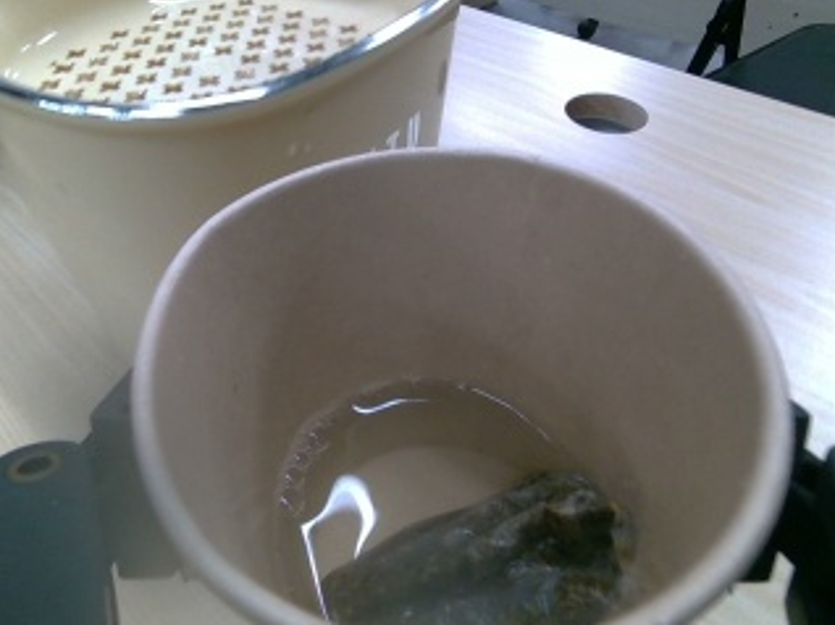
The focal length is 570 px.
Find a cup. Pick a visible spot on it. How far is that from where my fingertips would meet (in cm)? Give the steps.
Where the fingertips would meet: at (411, 342), depth ≈ 11.2 cm
Cup: at (471, 266), depth ≈ 12.0 cm
Forward = object depth - fingertip depth = 12.0 - 11.2 = 0.8 cm
Right of the fingertips ≈ 1.3 cm
Down from the fingertips ≈ -1.5 cm
Straight-line distance = √(forward² + right² + down²) = √(0.8² + 1.3² + (-1.5)²) = 2.1 cm
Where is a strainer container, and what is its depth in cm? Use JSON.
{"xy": [192, 116], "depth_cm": 11.2}
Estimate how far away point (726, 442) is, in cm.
7.1
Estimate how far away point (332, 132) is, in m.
0.135
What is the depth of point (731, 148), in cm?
32.4
